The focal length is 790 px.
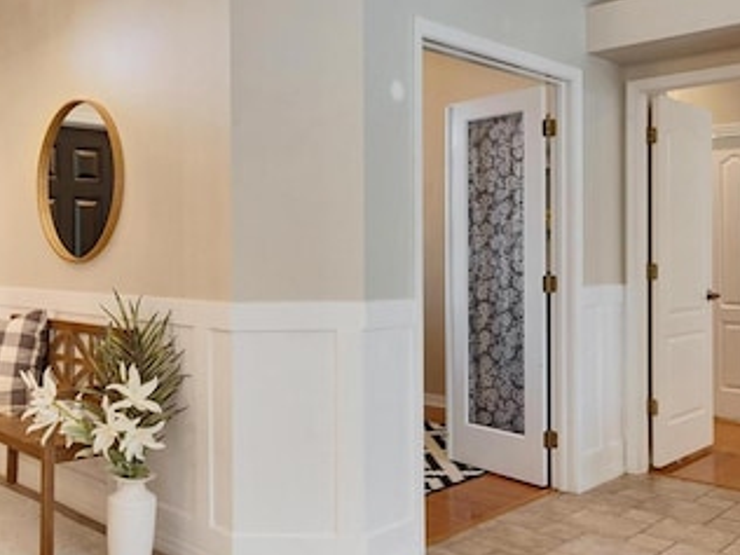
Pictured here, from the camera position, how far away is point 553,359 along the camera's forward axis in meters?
4.27

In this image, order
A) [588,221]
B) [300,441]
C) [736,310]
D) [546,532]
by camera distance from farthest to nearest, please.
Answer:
[736,310] → [588,221] → [546,532] → [300,441]

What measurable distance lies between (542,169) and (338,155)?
1653mm

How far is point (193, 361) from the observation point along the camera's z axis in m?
3.03

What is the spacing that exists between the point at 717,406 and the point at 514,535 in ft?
11.0

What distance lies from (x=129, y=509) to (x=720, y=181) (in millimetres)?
5093

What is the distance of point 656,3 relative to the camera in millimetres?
4130

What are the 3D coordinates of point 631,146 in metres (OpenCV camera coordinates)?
(1.40, -0.73, 4.60)

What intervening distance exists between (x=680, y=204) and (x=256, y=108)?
9.67 ft

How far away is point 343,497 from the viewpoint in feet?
9.68

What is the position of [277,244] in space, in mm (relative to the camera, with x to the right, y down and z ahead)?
(-351, -123, 2913)

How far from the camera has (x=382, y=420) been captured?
3071 millimetres

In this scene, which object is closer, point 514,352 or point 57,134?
point 57,134

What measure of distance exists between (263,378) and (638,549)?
175cm

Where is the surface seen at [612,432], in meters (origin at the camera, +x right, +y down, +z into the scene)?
(1.28, 0.83, 4.57)

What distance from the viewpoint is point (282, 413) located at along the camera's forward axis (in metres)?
2.94

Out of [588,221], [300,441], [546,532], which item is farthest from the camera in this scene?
[588,221]

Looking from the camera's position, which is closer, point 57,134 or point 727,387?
point 57,134

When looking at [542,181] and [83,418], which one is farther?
[542,181]

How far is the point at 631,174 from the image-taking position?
4.61m

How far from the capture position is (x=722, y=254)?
631 centimetres

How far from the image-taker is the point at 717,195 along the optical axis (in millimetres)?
6324

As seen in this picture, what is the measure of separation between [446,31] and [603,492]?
2.46 metres
